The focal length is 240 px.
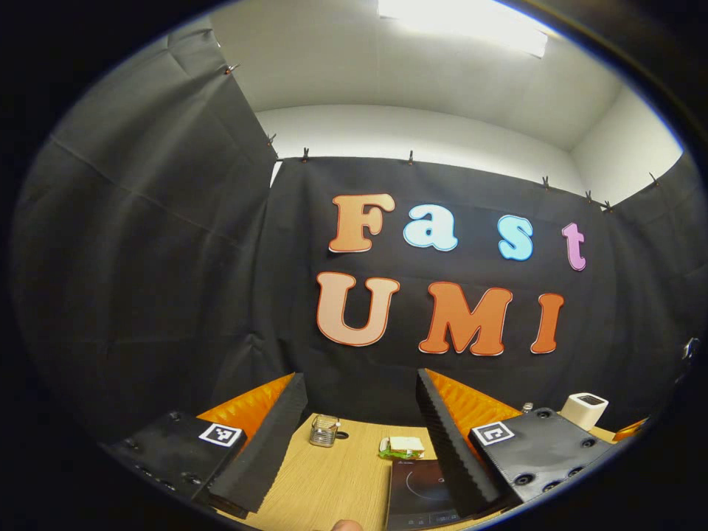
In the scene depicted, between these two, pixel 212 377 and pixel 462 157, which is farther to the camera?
pixel 462 157

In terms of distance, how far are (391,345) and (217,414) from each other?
77.1 centimetres

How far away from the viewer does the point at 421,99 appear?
208.2 centimetres

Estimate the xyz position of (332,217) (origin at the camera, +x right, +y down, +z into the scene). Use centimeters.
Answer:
(-9.1, -23.3, 99.5)

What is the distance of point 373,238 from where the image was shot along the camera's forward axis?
0.930 meters

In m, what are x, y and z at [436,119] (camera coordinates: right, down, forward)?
(0.977, -1.980, 2.182)

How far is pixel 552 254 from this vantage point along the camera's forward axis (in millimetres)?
770

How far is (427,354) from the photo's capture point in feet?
2.459

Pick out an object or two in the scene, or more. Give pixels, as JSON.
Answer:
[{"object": "sandwich", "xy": [402, 447]}, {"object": "glass jar", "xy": [324, 430]}]

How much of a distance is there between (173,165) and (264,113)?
11.042 feet

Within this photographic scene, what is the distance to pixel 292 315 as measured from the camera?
890mm

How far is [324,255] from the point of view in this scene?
94.1cm

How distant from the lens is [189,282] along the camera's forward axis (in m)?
0.518

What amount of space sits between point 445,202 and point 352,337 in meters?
0.742

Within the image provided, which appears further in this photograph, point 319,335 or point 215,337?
point 319,335

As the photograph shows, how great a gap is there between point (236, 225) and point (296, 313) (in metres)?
0.446

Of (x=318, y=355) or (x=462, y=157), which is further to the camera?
(x=462, y=157)

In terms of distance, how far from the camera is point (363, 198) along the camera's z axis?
1006 millimetres
